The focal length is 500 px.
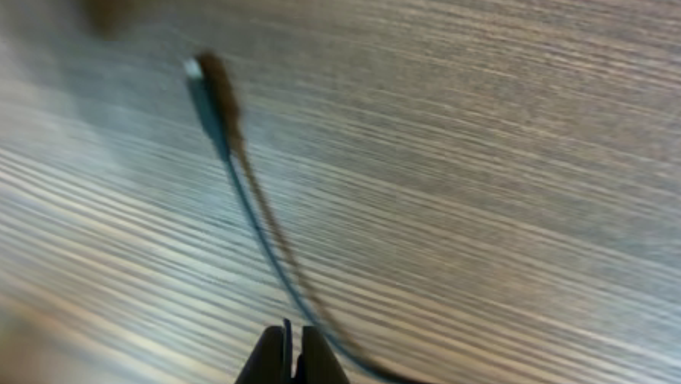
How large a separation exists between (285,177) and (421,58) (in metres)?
0.071

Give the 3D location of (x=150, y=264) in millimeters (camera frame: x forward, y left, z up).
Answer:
(245, 97, -37)

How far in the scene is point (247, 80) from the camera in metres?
0.182

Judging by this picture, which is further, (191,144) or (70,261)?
(70,261)

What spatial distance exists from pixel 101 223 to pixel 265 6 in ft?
0.480

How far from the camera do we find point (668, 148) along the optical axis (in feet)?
0.505

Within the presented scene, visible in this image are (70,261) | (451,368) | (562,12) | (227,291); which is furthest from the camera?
(70,261)

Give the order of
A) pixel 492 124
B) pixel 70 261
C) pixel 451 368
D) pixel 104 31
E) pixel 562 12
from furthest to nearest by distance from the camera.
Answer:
pixel 70 261 → pixel 451 368 → pixel 104 31 → pixel 492 124 → pixel 562 12

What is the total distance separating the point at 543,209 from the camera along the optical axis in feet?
0.568

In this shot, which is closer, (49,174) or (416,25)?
(416,25)

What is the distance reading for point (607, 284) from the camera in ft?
0.587

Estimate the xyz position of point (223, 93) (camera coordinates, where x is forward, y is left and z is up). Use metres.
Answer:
(0.188, 0.046, 0.038)

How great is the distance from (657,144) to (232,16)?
14.2cm

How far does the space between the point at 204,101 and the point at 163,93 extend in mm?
25

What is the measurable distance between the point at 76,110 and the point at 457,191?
16.9cm

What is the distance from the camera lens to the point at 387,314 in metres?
0.214

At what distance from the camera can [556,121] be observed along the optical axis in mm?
159

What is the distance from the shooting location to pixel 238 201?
0.688ft

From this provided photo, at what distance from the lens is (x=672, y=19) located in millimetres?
138

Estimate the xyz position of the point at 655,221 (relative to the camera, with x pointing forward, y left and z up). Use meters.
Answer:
(0.165, -0.098, -0.009)

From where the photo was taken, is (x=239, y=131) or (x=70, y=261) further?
(x=70, y=261)

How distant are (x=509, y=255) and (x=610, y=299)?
0.118ft

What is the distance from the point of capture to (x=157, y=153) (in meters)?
0.211
